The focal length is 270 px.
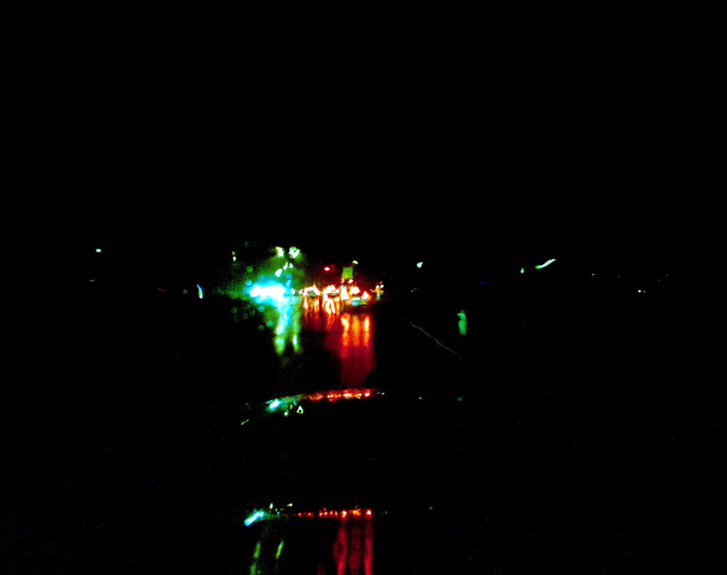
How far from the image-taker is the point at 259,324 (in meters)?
11.3

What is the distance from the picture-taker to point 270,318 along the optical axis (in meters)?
13.4

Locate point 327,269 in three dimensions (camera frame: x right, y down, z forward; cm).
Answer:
(-996, -391, 6637)

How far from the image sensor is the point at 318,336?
27.8 ft

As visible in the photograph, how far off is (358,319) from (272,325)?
21.6 feet

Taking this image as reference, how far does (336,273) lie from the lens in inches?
2663

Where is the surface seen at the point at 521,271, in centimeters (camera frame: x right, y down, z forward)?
(554, -51, 985)

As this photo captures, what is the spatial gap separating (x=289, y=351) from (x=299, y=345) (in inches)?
21.5

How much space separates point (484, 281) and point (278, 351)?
10279 millimetres

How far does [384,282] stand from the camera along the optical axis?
70093 millimetres

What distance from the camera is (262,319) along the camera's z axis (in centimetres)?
1270

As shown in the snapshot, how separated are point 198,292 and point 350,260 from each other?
3473 centimetres

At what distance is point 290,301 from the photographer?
6121 centimetres

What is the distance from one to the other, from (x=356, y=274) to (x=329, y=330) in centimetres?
5866

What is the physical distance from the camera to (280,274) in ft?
197

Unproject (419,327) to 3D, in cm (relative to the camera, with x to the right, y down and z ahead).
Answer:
(182, 149, 981)

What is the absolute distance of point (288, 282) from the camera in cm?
6105
